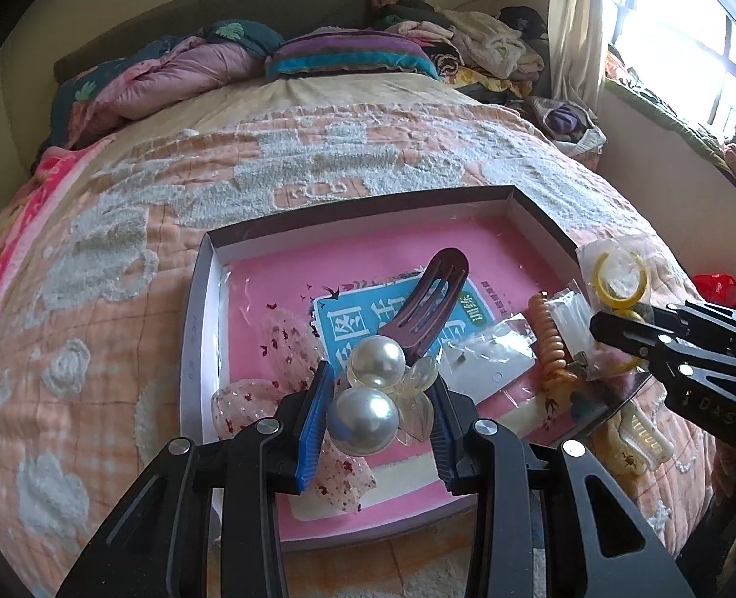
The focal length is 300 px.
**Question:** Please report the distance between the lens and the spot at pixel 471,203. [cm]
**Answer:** 27.4 cm

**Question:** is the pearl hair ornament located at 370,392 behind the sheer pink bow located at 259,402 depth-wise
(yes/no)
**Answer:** no

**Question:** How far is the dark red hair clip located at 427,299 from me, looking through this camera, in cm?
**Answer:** 20.7 cm

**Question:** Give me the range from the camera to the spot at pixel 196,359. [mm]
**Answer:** 161 mm

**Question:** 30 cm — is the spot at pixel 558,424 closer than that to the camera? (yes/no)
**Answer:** yes

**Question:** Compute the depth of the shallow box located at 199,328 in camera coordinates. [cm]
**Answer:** 17.5 cm

